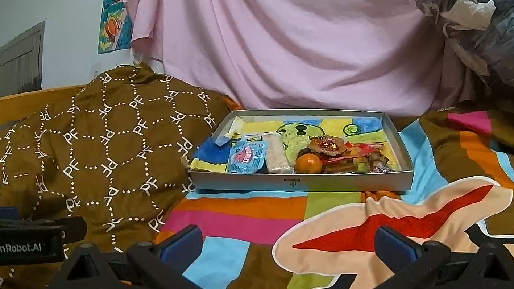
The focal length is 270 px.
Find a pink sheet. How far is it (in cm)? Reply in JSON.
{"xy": [286, 19], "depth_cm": 61.2}
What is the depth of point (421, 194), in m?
0.383
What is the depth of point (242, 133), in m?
0.581
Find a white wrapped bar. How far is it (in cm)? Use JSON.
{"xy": [277, 154], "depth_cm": 43.7}
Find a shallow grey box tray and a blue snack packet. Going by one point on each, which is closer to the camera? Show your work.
Shallow grey box tray: at (300, 180), depth ≈ 38.7 cm
Blue snack packet: at (246, 157), depth ≈ 43.0 cm
Compare the depths: 38.7 < 43.0
Answer: shallow grey box tray
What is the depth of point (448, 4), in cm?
37.5
